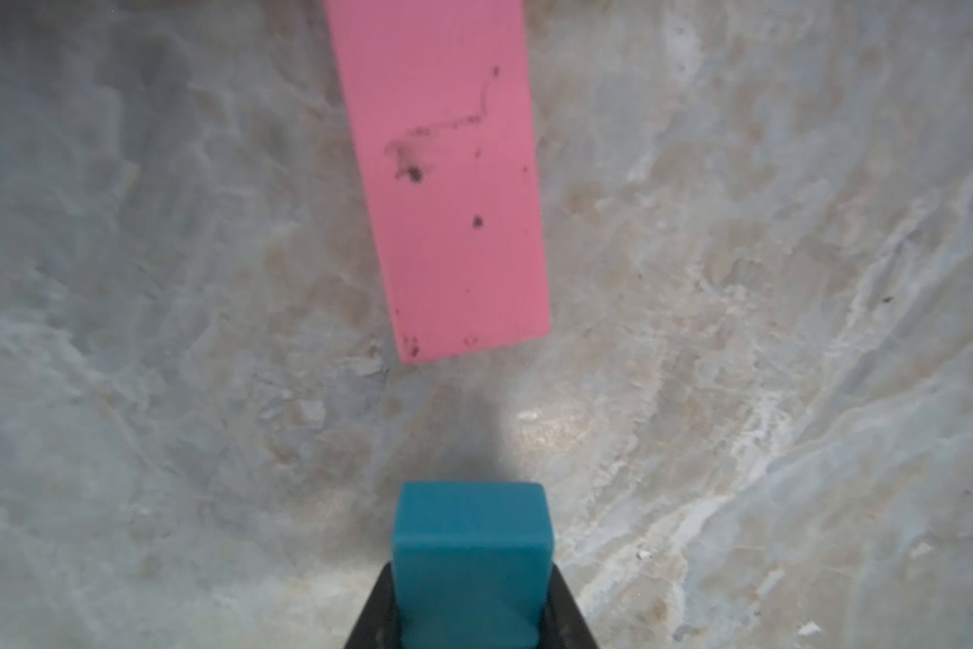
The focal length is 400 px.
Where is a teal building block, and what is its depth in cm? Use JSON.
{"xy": [473, 537], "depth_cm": 7.2}
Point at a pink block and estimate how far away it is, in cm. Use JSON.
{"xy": [429, 47], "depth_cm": 5.9}
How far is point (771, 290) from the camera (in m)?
0.10
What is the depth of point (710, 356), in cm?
9.8
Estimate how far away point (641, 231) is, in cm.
8.7
